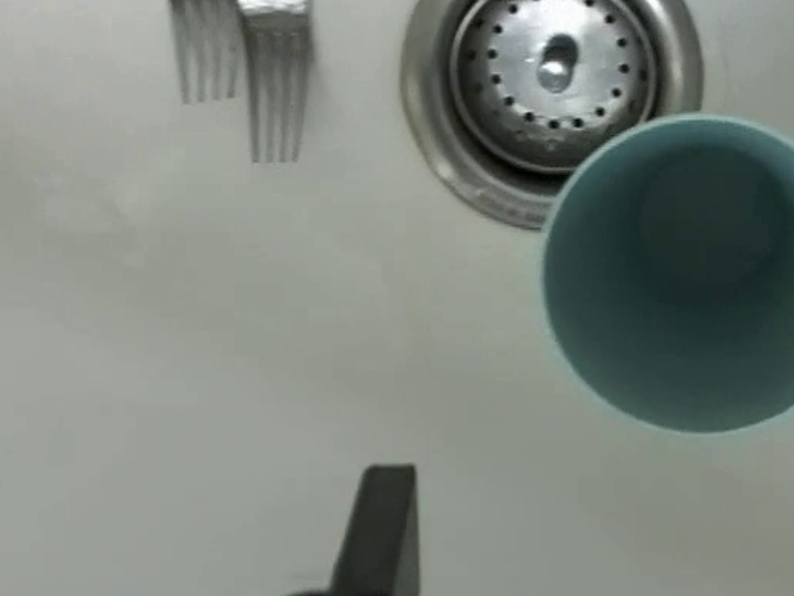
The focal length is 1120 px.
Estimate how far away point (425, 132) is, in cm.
45.0
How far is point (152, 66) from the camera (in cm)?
44.6
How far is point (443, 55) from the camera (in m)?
0.441
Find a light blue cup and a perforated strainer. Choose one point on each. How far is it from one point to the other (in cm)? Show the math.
Light blue cup: pixel (705, 265), depth ~ 44.6 cm
Perforated strainer: pixel (555, 48), depth ~ 43.6 cm
Difference in the image plane ~ 10.3 cm
Depth difference = 44.6 - 43.6 = 1.0 cm
Distance = sqrt(difference in the image plane**2 + depth difference**2) = sqrt(10.3**2 + 1.0**2) = 10.3 cm
